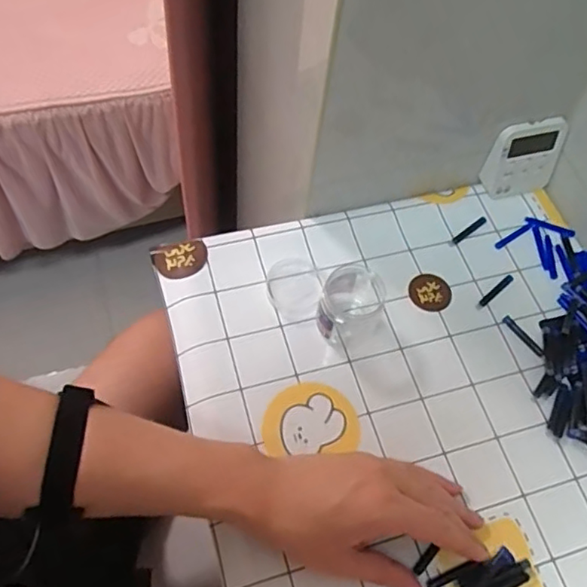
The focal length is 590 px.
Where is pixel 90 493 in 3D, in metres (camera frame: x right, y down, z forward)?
(-0.130, 0.128, 0.382)

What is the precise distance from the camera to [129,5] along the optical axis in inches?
41.83

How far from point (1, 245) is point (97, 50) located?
0.413 metres

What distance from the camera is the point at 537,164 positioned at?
2.008 ft

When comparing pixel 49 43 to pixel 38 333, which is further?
pixel 38 333

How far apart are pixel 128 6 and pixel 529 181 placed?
0.804m

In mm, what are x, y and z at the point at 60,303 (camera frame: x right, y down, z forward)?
(-556, 23, 1414)

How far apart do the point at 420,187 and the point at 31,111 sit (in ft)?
2.165

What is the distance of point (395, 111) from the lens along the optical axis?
695mm

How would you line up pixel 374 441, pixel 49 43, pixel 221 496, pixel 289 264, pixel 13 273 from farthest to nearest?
pixel 13 273, pixel 49 43, pixel 289 264, pixel 374 441, pixel 221 496

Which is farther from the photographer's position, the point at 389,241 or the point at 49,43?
the point at 49,43

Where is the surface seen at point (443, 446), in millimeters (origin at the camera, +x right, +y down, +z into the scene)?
(124, 126, 488)

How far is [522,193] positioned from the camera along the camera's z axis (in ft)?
2.068

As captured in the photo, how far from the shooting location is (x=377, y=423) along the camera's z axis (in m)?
0.494

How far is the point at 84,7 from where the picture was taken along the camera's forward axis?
1.062 m

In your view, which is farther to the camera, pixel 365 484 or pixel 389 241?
pixel 389 241

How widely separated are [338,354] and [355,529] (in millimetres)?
162

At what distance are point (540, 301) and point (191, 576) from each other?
2.757 ft

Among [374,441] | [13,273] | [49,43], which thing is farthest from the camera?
[13,273]

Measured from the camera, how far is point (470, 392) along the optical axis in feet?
1.686

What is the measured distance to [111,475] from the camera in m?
0.377

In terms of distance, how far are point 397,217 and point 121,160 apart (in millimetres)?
641

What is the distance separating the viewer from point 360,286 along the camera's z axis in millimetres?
537
